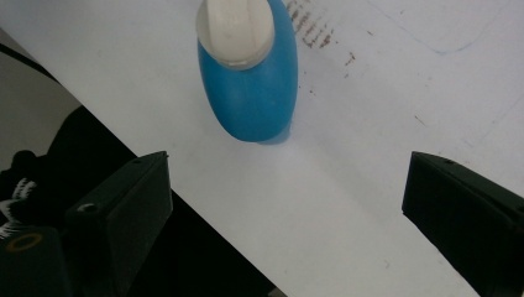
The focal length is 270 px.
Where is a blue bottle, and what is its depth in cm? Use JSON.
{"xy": [247, 67], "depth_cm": 12.0}
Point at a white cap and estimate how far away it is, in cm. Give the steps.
Pixel: (235, 26)
Opposite edges: (198, 35), (273, 35)
Apparent size = 273 − 198 = 75 px
Physical size ≈ 3.1 cm
Depth = focal length × physical size ÷ apparent size = 270 × 3.1 ÷ 75 = 11.2 cm
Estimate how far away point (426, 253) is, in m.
0.28
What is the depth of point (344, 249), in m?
0.29
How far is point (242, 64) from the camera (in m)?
0.12
